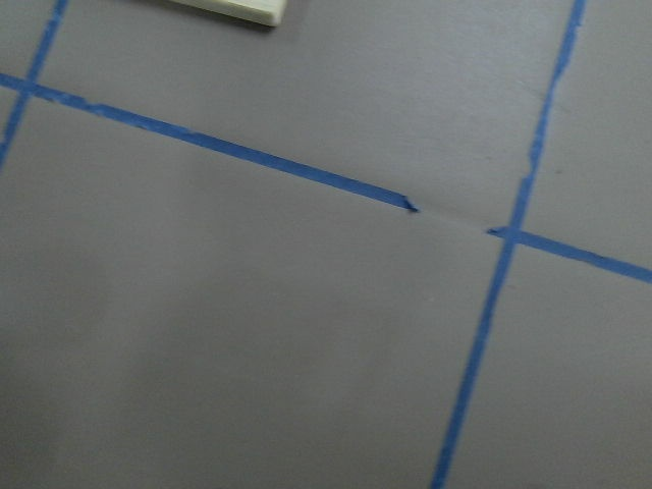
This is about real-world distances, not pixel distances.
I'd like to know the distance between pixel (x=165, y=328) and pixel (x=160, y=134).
14.9 cm
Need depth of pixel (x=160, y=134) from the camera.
36.6 cm
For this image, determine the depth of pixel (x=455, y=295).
35.4 cm
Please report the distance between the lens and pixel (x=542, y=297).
35.4 cm
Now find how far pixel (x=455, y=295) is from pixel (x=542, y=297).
6.5 cm
